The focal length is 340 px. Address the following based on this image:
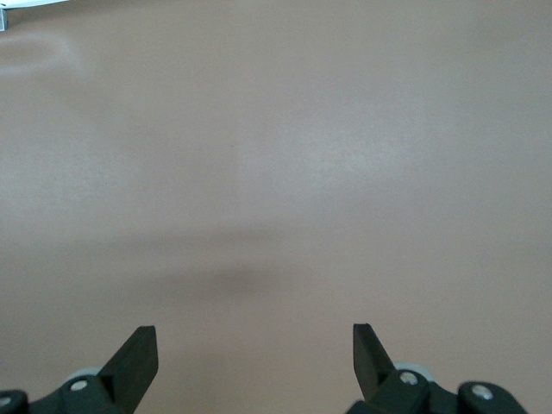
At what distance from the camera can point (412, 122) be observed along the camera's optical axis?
0.588 m

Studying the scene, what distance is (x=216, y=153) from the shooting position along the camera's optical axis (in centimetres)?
60.8

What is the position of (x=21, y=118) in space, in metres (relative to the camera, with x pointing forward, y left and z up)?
(0.622, 0.482, 0.169)

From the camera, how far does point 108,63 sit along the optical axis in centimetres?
60.7

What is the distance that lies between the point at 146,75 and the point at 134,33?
0.259ft

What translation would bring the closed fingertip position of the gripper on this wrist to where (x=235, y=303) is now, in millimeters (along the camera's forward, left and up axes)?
(461, 68, -118)

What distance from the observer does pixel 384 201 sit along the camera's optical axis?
600 millimetres

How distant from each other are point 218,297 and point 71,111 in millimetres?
443

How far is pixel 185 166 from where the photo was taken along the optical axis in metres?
0.612

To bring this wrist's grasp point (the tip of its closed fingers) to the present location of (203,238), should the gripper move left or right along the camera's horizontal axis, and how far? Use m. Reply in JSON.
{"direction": "left", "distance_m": 0.128}

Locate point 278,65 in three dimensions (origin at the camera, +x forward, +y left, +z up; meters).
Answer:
(0.592, 0.000, 0.255)

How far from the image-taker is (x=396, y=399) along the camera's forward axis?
0.317 ft

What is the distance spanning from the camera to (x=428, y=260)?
0.602 m

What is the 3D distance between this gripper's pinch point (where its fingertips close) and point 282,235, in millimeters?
449

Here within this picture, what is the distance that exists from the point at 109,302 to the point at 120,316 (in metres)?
0.034

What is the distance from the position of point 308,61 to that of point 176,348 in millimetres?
586

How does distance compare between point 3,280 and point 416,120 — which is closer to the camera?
point 416,120

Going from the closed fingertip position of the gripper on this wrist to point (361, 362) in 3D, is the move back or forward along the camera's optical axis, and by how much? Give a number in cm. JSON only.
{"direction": "back", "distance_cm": 2.6}

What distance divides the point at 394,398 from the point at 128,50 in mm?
685

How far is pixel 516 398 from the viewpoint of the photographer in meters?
0.610

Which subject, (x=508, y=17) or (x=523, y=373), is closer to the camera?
(x=508, y=17)

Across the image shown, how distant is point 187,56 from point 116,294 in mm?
464

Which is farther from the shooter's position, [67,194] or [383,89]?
[67,194]

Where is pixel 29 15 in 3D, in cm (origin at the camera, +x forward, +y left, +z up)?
(60.8, 45.5, 35.4)

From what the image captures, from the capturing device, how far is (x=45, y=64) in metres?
0.613
